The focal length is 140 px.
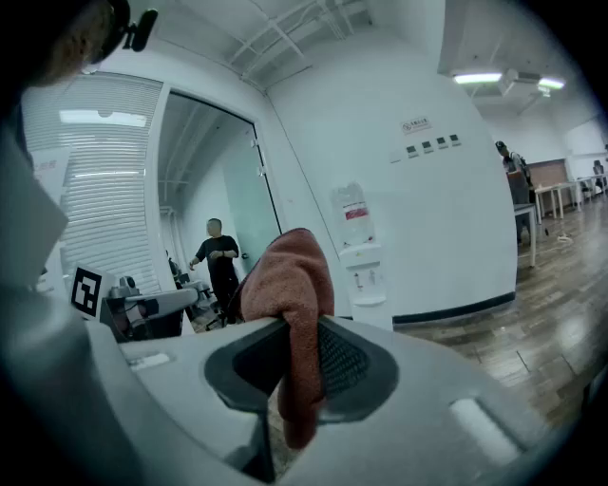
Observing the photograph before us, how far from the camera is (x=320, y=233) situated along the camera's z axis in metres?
1.35

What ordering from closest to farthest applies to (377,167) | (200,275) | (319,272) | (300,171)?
(319,272) → (377,167) → (300,171) → (200,275)

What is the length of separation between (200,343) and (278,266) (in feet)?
0.24

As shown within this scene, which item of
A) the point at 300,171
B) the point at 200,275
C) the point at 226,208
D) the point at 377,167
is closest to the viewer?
the point at 377,167

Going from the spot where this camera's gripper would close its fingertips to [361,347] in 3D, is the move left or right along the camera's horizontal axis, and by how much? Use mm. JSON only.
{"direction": "right", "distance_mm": 34}

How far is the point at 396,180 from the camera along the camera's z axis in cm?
93.3

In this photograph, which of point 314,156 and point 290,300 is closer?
point 290,300

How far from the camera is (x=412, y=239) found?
956 mm

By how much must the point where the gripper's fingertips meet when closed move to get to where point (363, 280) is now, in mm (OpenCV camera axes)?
(417, 199, 860)

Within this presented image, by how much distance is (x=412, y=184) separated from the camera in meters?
0.88

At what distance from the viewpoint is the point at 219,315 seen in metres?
2.06

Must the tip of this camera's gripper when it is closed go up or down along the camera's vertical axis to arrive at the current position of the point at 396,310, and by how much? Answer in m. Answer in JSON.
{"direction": "down", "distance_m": 0.541}

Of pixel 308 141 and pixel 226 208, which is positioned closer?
pixel 308 141

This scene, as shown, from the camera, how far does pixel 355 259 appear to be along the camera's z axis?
36.81 inches

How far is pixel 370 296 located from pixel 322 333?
1.03 meters

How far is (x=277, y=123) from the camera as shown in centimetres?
132.4

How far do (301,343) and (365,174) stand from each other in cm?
124.5

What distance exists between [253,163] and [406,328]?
211.8cm

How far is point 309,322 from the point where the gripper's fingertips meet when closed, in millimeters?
16

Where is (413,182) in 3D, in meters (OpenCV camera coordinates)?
(0.803, -0.466, 0.871)

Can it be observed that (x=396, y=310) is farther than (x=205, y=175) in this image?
No

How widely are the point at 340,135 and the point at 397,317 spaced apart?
5.591 feet

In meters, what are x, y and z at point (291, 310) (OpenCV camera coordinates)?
(-0.010, 0.045, 0.093)

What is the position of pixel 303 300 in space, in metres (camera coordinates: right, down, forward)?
(-0.002, 0.039, 0.096)

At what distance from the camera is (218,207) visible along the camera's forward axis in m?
2.11

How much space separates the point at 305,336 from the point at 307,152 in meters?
1.50

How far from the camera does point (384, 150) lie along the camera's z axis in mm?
921
